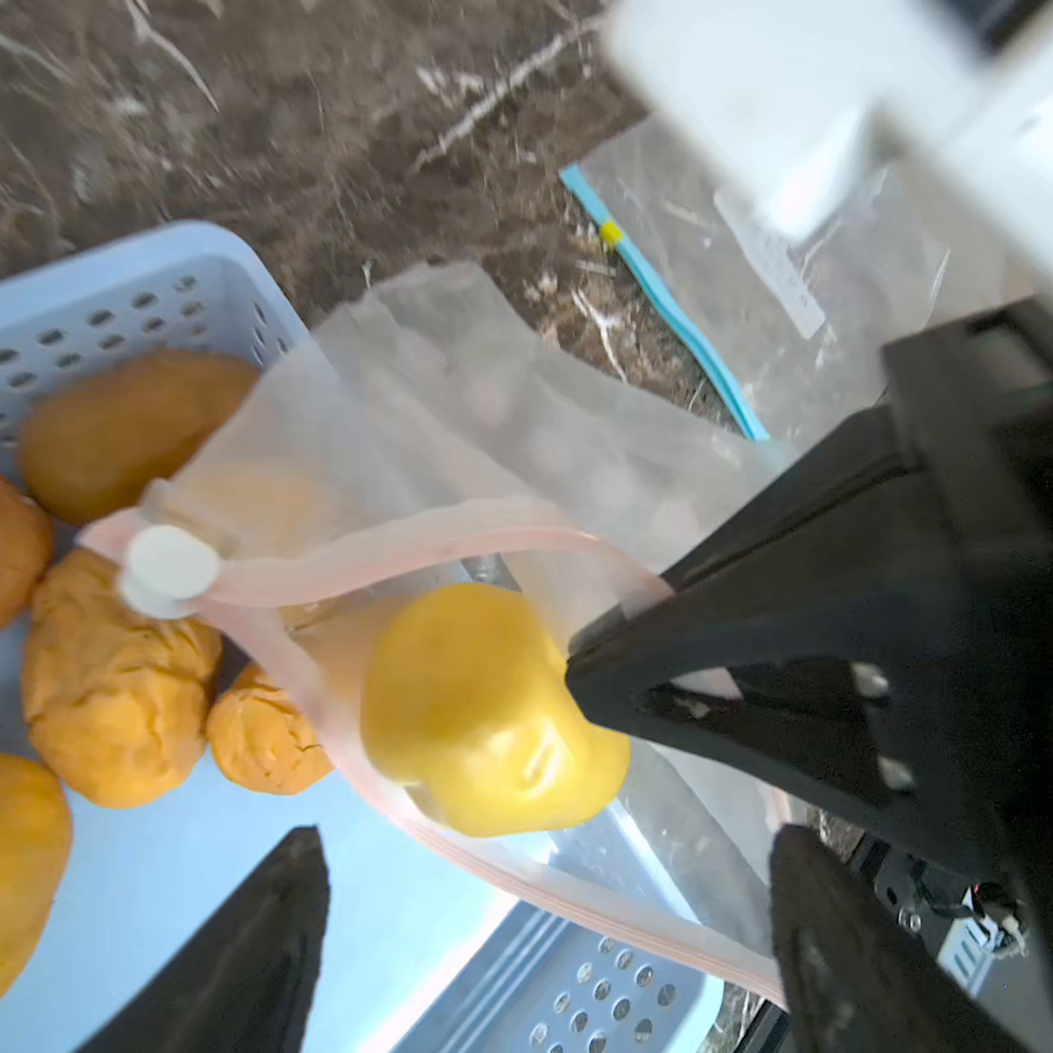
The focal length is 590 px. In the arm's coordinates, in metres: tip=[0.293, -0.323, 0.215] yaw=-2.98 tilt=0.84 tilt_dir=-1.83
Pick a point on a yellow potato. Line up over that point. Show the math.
Yellow potato: at (487, 719)
Spot straight below the gripper: (455, 805)
Error right in the picture ~ 0.004 m
Error up in the picture ~ 0.020 m
Picture right, in the arm's axes = (cos(yaw), sin(yaw)) = (cos(-2.98), sin(-2.98)) = (-0.987, -0.161)
Picture up, in the arm's axes = (-sin(yaw), cos(yaw)) = (0.161, -0.987)
Move = error right * picture right + error up * picture up = 0.004 * (-0.987, -0.161) + 0.020 * (0.161, -0.987) = (-0.001, -0.020) m
Goal = tip + move = (0.293, -0.323) + (-0.001, -0.020) = (0.292, -0.343) m
Length of the move = sqrt((-0.001)**2 + (-0.020)**2) = 0.02002 m
Lined up before moving (within 0.02 m)? 0.02002 >= 0.02, so no
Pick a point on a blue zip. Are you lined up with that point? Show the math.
Blue zip: at (670, 290)
Spot straight below the gripper: (455, 805)
Error right in the picture ~ 0.178 m
Error up in the picture ~ 0.277 m
Picture right, in the arm's axes = (cos(yaw), sin(yaw)) = (cos(-2.98), sin(-2.98)) = (-0.987, -0.161)
Picture up, in the arm's axes = (-sin(yaw), cos(yaw)) = (0.161, -0.987)
Move = error right * picture right + error up * picture up = 0.178 * (-0.987, -0.161) + 0.277 * (0.161, -0.987) = (-0.131, -0.302) m
Goal = tip + move = (0.293, -0.323) + (-0.131, -0.302) = (0.162, -0.625) m
Length of the move = sqrt((-0.131)**2 + (-0.302)**2) = 0.329 m
Lined up (within 0.02 m)? 0.329 >= 0.02, so no
